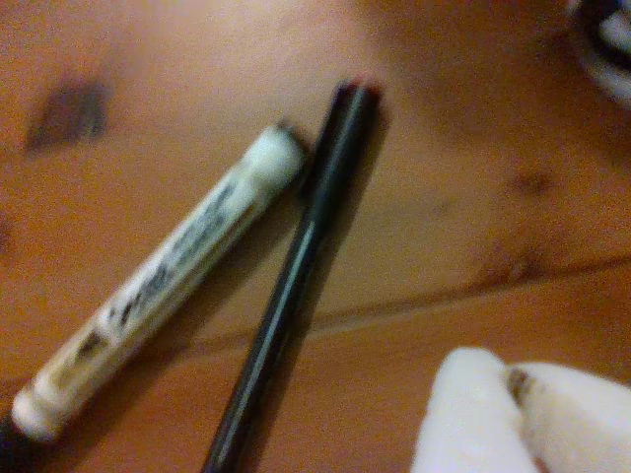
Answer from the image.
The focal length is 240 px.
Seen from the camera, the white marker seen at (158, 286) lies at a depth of 7.3 centimeters.
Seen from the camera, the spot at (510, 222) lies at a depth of 7.9 centimeters.
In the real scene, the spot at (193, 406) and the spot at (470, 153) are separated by 12.4 centimeters, point to point.
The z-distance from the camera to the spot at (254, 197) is 7.5 centimeters.
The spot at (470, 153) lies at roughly 8.0 centimeters from the camera.
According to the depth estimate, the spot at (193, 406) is 8.0 centimeters from the camera.
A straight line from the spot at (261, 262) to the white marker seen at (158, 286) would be 3.1 centimeters long.
